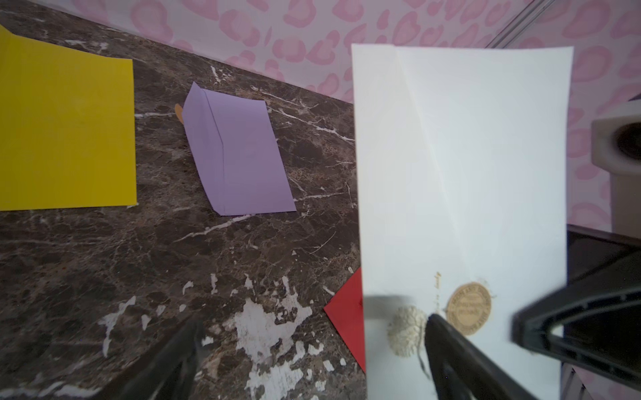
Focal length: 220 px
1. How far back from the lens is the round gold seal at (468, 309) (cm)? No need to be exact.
11
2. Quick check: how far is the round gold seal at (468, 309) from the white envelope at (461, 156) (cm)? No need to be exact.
7
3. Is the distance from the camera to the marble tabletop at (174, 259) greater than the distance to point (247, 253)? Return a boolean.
false
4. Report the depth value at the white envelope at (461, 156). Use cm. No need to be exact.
10
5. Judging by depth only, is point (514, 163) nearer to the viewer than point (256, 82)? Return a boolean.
true
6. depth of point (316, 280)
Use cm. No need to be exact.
30
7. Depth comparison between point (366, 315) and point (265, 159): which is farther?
point (265, 159)
